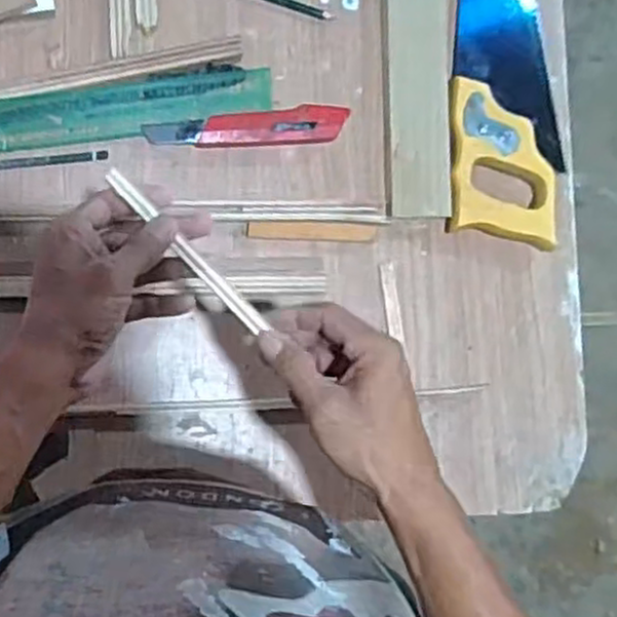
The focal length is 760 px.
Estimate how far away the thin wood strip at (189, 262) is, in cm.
48.0
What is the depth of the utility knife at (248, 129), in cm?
67.1
